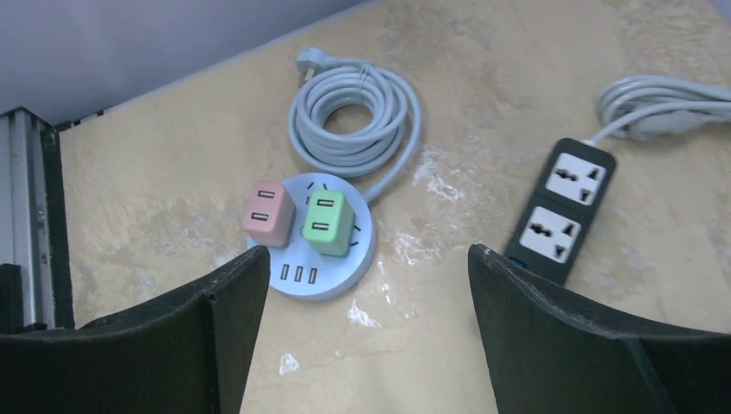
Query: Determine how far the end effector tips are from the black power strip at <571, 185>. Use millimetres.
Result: 211 mm
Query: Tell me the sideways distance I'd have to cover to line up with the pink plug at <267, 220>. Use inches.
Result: left 2.9 in
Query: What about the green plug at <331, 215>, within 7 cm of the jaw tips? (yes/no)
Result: no
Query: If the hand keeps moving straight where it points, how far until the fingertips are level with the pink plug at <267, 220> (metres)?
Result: 0.083 m
